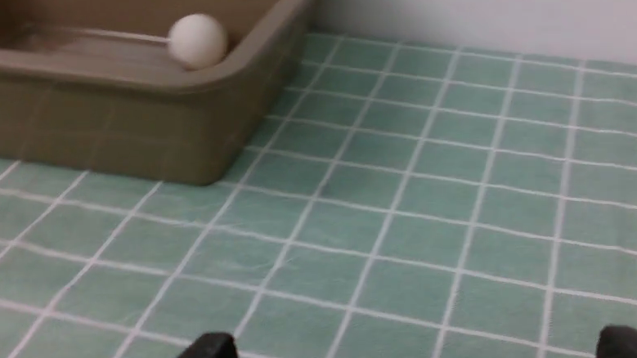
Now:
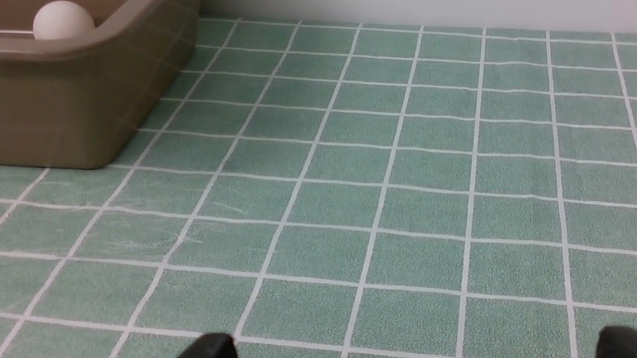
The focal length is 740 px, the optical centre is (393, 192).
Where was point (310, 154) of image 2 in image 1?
[402, 185]
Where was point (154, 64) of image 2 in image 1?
[261, 86]
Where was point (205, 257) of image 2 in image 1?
[299, 284]
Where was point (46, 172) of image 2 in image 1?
[159, 185]
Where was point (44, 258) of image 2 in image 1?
[154, 273]
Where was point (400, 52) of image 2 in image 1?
[496, 81]
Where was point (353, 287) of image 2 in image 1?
[436, 329]
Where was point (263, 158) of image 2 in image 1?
[357, 185]
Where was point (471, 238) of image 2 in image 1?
[553, 288]
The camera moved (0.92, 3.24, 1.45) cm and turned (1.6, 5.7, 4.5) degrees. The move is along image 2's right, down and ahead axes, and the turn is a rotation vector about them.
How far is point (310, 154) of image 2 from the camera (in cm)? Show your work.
In image 1: (402, 185)
Lens distortion: small
With the camera's turn undone = (402, 185) rotated by (-1.6, -5.7, -4.5) degrees = (329, 208)
Disparity in y = 208 - 154 = 54 px
Pixels from centre = 208 - 192 = 16 px
Depth = (focal length × move down - pixels from centre × move ahead) / disparity = (740 × 3.24 - 16 × 1.45) / 54 = (2397.6 - 23.2) / 54 = 2374.4 / 54 = 44.0 cm
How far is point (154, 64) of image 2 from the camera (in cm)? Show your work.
In image 1: (261, 86)
Lens distortion: small
With the camera's turn undone = (261, 86) rotated by (-1.6, -5.7, -4.5) degrees = (177, 119)
Disparity in y = 119 - 64 = 55 px
Pixels from centre = 119 - 192 = -73 px
Depth = (focal length × move down - pixels from centre × move ahead) / disparity = (740 × 3.24 - (-73) × 1.45) / 55 = (2397.6 - (-105.85)) / 55 = 2503.45 / 55 = 45.5 cm
